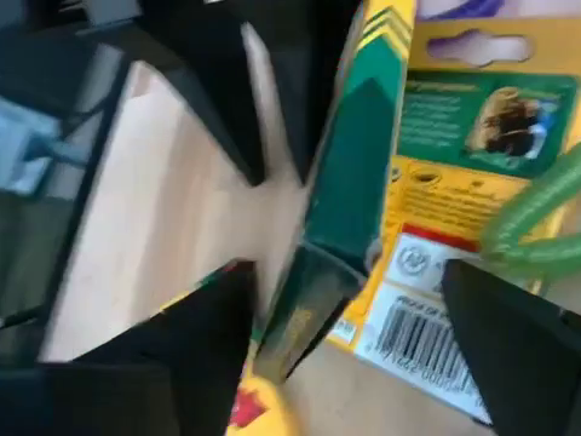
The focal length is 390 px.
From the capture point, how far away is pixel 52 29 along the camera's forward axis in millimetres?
138

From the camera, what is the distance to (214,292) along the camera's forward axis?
85 millimetres

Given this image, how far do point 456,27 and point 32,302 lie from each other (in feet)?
0.82

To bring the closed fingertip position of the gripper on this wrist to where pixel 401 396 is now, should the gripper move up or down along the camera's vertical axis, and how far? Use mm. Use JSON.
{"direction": "down", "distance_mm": 35}

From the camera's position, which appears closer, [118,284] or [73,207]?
[118,284]

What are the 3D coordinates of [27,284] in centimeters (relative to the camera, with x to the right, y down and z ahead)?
(-14.9, 3.8, 23.5)

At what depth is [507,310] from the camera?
0.07m

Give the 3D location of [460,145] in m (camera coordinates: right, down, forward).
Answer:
(0.054, -0.023, 0.119)

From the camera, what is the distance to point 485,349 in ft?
0.27

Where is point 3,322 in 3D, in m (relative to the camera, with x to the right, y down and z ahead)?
(-0.152, 0.056, 0.220)

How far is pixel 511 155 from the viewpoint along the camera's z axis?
0.11 m

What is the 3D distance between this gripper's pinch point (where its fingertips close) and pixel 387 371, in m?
0.03

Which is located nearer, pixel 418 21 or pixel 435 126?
pixel 435 126

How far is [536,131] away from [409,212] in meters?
0.04

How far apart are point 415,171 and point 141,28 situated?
96mm

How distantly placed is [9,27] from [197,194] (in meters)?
0.09

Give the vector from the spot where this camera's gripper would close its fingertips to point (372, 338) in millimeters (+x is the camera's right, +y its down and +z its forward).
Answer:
(6, 19, 10)

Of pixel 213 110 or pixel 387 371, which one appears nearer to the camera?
pixel 387 371

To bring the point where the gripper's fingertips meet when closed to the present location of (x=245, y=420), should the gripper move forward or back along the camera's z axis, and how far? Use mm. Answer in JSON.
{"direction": "forward", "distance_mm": 21}

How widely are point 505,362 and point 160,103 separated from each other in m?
0.22

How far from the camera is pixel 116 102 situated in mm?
265

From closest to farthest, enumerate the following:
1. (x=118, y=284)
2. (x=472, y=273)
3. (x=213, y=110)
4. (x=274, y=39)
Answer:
(x=472, y=273) → (x=274, y=39) → (x=213, y=110) → (x=118, y=284)

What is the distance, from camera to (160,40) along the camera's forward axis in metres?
0.13

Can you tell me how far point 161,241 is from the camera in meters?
0.20

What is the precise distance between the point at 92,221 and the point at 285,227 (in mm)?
136

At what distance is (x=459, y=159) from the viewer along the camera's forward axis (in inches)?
4.65

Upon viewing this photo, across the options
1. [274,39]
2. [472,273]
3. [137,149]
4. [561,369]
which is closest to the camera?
[561,369]
